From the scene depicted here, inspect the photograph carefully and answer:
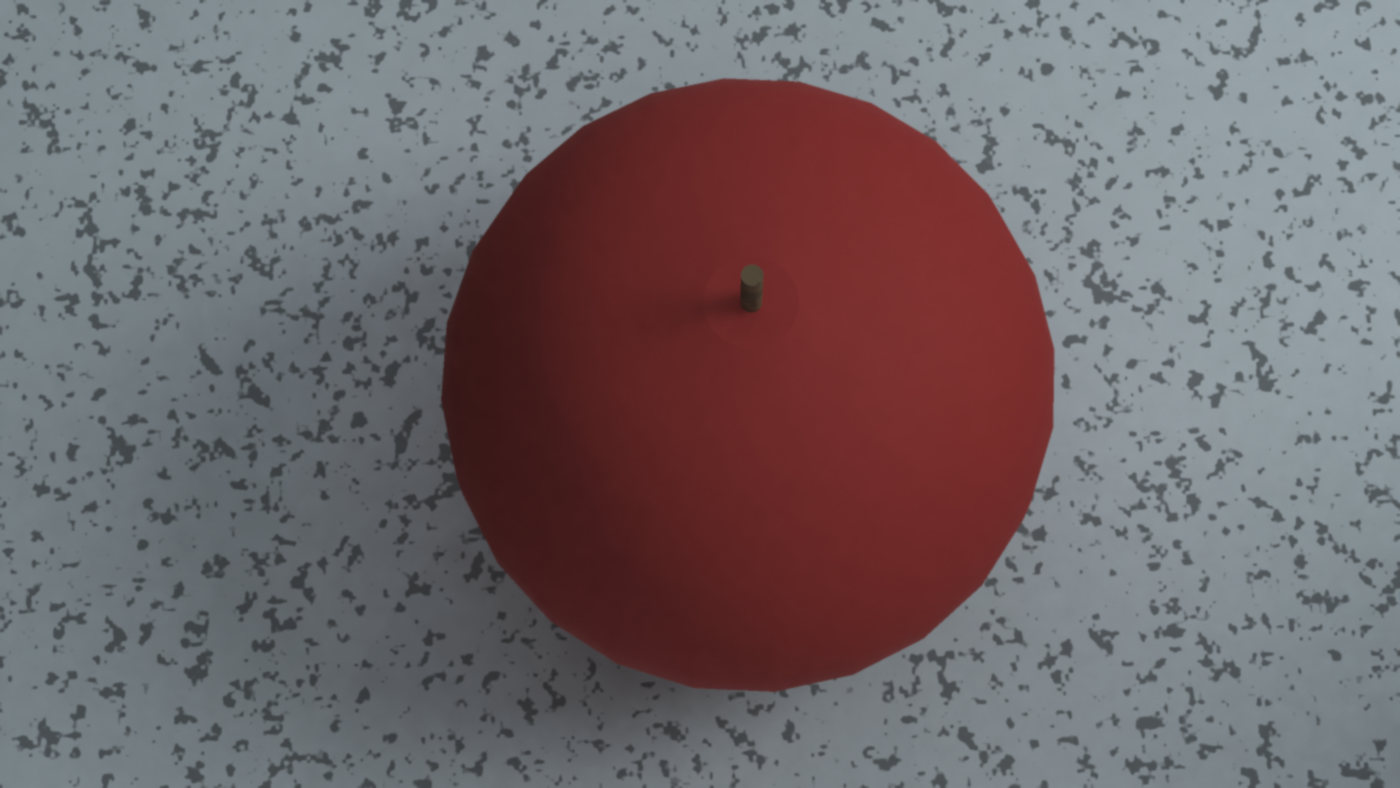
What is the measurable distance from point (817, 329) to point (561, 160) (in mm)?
42

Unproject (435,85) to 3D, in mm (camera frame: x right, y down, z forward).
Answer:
(-38, -44, 432)

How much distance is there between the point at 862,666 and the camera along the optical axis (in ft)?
1.232

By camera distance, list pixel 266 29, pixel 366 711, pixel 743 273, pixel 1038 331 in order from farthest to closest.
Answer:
pixel 266 29
pixel 366 711
pixel 1038 331
pixel 743 273

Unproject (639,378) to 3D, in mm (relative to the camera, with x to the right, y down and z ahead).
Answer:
(-7, -2, 349)

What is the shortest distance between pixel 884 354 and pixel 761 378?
0.015 m

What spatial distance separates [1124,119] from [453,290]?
0.098 meters

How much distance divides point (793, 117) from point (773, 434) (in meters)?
0.041

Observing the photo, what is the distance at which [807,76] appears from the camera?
17.01 inches

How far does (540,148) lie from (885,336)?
0.095 meters

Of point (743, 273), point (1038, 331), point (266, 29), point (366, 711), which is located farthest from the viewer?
point (266, 29)

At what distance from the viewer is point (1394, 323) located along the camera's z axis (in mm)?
422

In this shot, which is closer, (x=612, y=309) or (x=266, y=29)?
(x=612, y=309)

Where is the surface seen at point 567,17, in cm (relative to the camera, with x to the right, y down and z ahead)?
(-1.9, -5.4, 43.5)

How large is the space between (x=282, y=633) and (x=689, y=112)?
9.7 centimetres

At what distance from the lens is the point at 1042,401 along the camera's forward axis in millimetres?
368

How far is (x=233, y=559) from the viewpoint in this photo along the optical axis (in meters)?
0.414

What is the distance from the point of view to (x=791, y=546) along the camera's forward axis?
35.1cm

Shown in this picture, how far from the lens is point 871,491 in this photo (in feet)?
1.149

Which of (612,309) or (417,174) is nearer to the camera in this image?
(612,309)

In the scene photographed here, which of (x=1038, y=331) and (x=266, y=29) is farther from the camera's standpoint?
(x=266, y=29)

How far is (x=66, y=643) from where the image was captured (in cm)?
41.1

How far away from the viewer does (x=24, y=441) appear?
1.372ft
